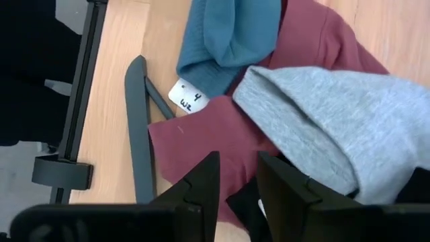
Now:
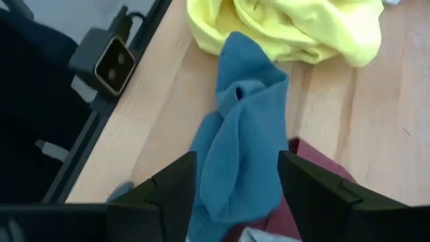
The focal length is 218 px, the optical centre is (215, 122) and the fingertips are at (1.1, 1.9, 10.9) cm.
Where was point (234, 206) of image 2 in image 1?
[236, 48]
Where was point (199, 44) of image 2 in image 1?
out of view
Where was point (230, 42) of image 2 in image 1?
out of view
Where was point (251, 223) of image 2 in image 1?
[254, 65]
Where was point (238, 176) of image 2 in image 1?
[236, 21]
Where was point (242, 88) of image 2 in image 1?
out of view
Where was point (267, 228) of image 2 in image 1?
[270, 63]
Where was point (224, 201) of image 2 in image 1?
[225, 44]
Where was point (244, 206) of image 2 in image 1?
[245, 47]
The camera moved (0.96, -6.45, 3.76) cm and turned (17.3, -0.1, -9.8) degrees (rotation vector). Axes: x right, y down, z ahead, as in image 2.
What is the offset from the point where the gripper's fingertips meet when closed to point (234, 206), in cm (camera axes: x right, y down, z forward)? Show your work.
Match in image 1: (236, 48)
Lens distortion: small
With the camera's turn undone = (236, 48) rotated by (-17.3, 0.1, 9.8) degrees = (242, 121)
Shift in y = 121 - 206 = -85 px
Pixels from centre = 121 - 122 = -1 px
Depth = (focal length × move down - pixels from centre × move ahead) / shift = (218 × (-6.45) - (-1) × 3.76) / (-85) = (-1406.1 - (-3.76)) / (-85) = -1402.34 / (-85) = 16.5 cm
Right of the camera = (x - centre x) × depth / focal length = (234 - 215) × 16.5 / 218 = 1.4 cm
Down from the camera = (y - centre y) × depth / focal length = (206 - 122) × 16.5 / 218 = 6.4 cm
Offset = (right, down, depth) - fingertips = (1.4, 6.4, 16.5) - (1.1, 1.9, 10.9) = (0.3, 4.5, 5.6) cm
Between the fingers? no
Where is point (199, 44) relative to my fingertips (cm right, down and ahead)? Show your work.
Match in image 1: out of view, so can't triangulate
Estimated depth ≈ 22.9 cm
Right of the camera = (x - centre x) × depth / focal length = (199 - 215) × 22.9 / 218 = -1.7 cm
Down from the camera = (y - centre y) × depth / focal length = (44 - 122) × 22.9 / 218 = -8.2 cm
Offset = (right, down, depth) - fingertips = (-1.7, -8.2, 22.9) - (1.1, 1.9, 10.9) = (-2.8, -10.1, 12.0) cm
Between the fingers? no
